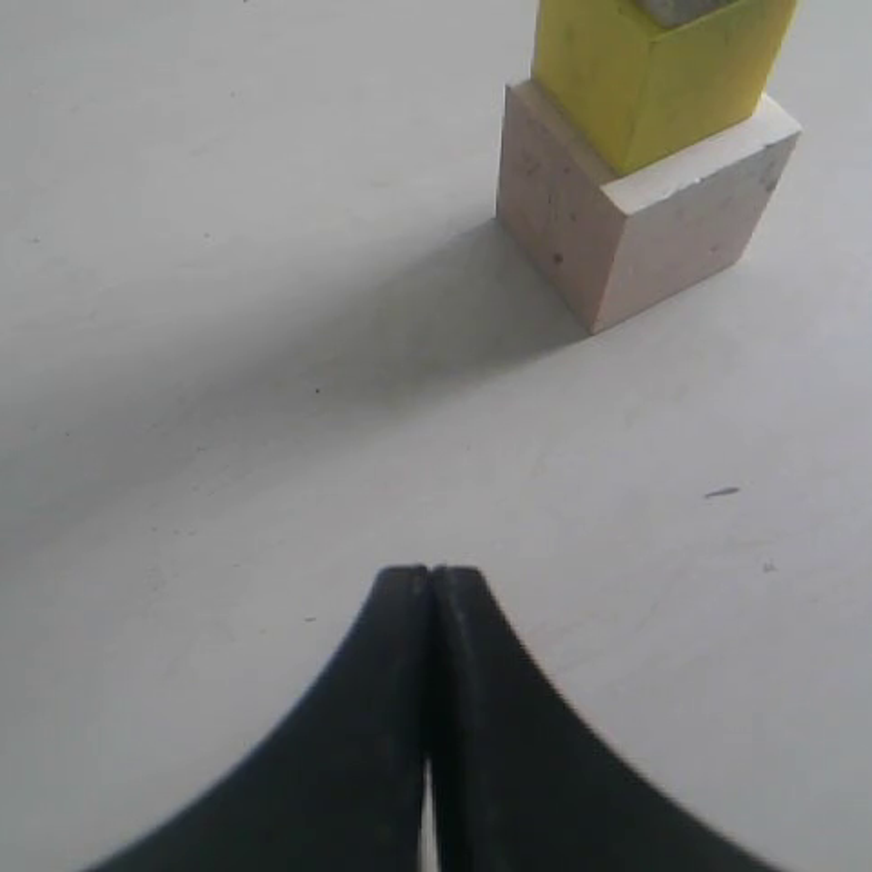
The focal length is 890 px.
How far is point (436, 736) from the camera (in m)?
0.103
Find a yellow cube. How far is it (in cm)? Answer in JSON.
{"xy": [647, 89], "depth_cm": 29.0}
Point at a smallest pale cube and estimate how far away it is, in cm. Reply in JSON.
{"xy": [624, 244], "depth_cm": 32.9}
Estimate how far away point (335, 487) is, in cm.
34.8
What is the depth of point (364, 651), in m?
0.092
